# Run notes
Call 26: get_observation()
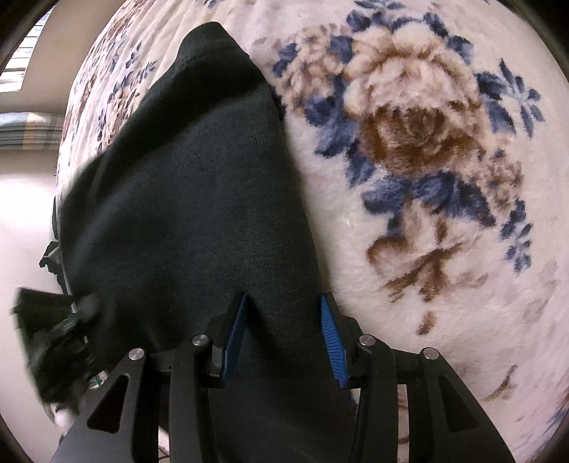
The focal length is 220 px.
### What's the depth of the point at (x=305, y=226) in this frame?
Its depth is about 12.6 cm.

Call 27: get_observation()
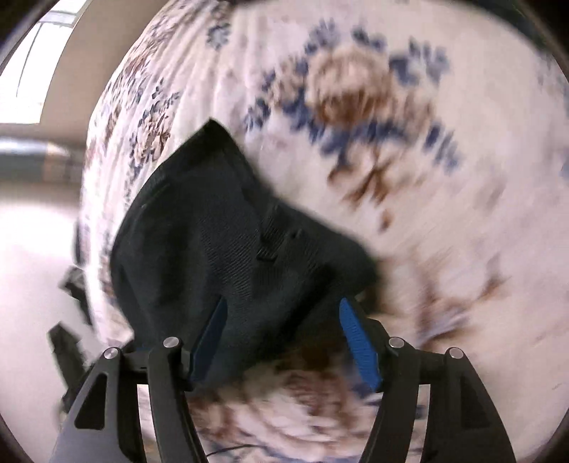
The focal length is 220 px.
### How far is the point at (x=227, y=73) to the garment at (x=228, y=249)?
Approximately 23.0 cm.

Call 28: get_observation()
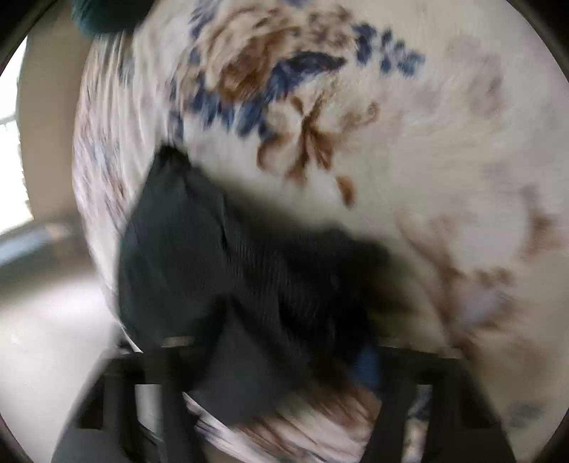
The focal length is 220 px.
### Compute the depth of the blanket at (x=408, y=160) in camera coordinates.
Roughly 8.5 cm from the viewpoint.

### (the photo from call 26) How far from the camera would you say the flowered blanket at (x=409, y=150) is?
Maybe 10.0 cm.

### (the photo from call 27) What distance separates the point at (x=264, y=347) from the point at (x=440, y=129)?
Straight line: 22.4 cm.

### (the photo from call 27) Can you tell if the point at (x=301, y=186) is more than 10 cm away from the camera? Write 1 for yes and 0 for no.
1

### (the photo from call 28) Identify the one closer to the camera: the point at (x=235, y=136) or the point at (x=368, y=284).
the point at (x=368, y=284)

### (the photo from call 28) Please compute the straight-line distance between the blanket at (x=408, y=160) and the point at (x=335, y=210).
About 4.7 cm apart.

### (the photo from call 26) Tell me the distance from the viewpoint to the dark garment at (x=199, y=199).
About 14.8 cm from the camera.

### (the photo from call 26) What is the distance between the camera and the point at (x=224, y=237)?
The point at (x=224, y=237) sits about 14.0 cm away.

